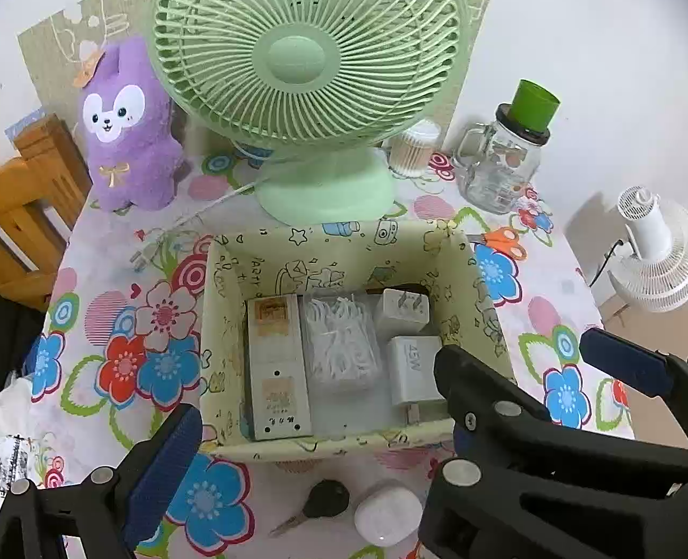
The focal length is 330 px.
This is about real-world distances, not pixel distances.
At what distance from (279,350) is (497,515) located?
227mm

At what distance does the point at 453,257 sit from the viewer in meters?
0.256

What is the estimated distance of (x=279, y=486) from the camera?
0.719ft

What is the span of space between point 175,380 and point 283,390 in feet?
0.347

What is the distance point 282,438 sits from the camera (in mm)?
221

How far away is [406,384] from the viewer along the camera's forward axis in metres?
0.243

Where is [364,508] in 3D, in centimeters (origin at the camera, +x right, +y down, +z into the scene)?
(1.8, 17.1, 20.4)

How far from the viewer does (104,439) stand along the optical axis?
0.699 feet

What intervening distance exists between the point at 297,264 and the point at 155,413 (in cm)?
18.2

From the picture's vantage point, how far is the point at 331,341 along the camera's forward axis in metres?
0.266

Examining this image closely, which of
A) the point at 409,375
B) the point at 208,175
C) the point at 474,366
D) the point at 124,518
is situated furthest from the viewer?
the point at 208,175

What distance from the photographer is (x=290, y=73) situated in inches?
6.70

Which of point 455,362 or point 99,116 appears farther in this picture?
point 99,116

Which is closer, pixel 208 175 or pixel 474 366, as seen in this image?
pixel 474 366

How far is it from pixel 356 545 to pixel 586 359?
0.216 meters

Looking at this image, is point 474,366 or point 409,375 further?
point 409,375

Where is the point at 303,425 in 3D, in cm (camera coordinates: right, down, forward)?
(-2.9, 10.7, 22.3)

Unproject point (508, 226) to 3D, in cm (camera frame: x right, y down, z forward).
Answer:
(22.7, -7.8, 41.1)

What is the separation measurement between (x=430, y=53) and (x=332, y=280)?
0.195m

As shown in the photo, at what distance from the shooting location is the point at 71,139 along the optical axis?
320 mm

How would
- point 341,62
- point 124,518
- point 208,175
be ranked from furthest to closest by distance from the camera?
1. point 208,175
2. point 341,62
3. point 124,518

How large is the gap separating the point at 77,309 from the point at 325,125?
0.321m

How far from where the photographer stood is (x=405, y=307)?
260mm
